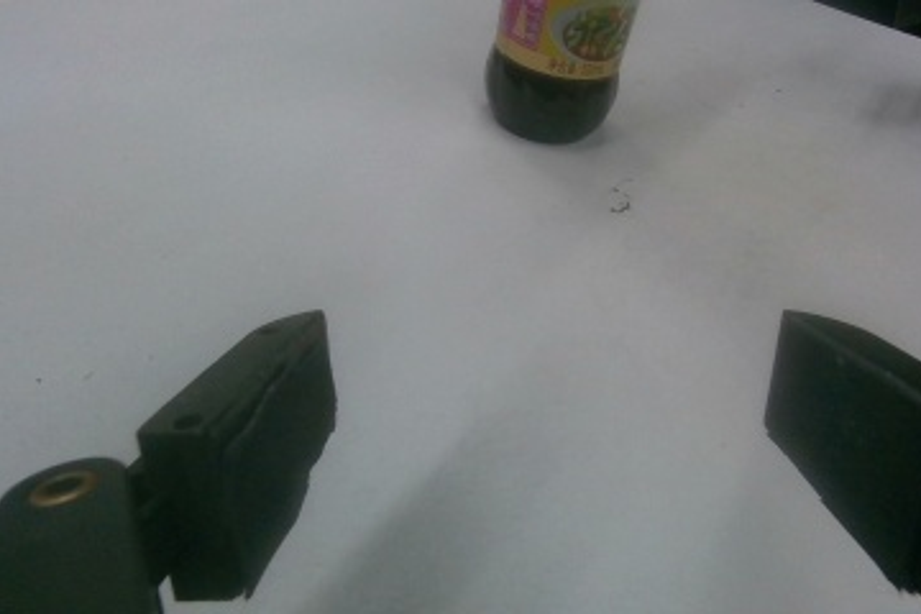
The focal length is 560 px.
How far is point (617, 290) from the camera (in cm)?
21.2
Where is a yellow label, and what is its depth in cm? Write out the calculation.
Position in the image: (561, 37)
Edge pixels: (497, 39), (625, 39)
Span in pixels = 625 - 497 = 128 px
True span ≈ 5.7 cm
Depth = focal length · true span / span in pixels = 560 · 5.7 / 128 = 24.9 cm
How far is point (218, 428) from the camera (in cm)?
6.5
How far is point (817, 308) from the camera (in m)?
0.224
